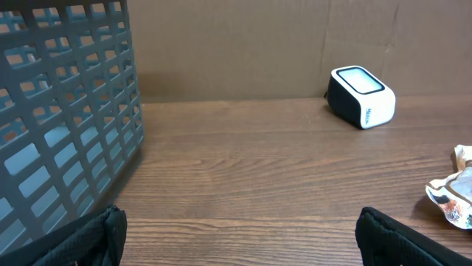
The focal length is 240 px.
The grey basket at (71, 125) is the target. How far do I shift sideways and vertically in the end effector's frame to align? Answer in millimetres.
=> left by 158 mm, down by 21 mm
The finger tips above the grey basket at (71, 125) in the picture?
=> no
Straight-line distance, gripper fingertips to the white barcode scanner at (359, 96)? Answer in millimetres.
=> about 437 mm
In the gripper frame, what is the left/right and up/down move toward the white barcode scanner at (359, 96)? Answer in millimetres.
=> right by 231 mm, down by 63 mm
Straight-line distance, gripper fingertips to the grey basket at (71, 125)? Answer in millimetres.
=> about 210 mm
